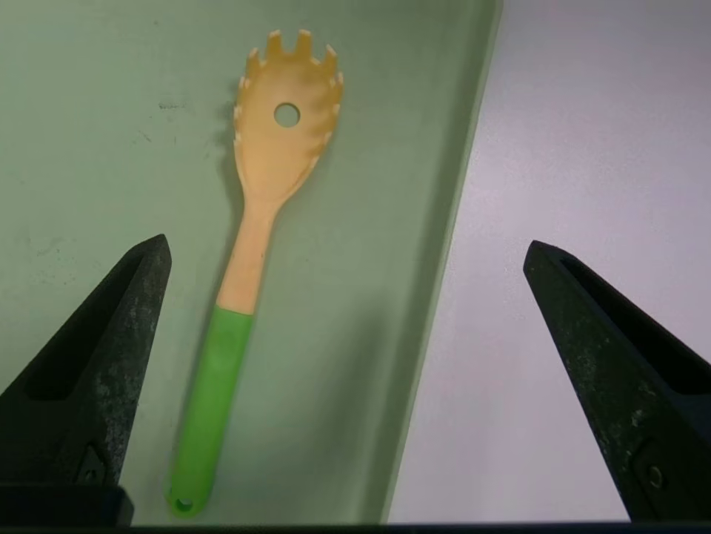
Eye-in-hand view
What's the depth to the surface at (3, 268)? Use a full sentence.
The distance between the lens and the surface at (3, 268) is 16 centimeters.
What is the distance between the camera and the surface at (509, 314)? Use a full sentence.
Looking through the camera, the surface at (509, 314) is about 20 centimeters away.
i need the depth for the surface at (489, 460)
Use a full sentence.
The range from the camera to the surface at (489, 460) is 20 centimeters.
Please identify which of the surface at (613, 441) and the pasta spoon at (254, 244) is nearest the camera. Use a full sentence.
The surface at (613, 441) and the pasta spoon at (254, 244) differ in depth, and the closer of them is the surface at (613, 441).
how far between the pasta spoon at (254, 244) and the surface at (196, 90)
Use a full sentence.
The vector from the pasta spoon at (254, 244) to the surface at (196, 90) has a length of 6 centimeters.
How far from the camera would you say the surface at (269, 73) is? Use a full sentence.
The surface at (269, 73) appears at a camera distance of 17 centimeters.
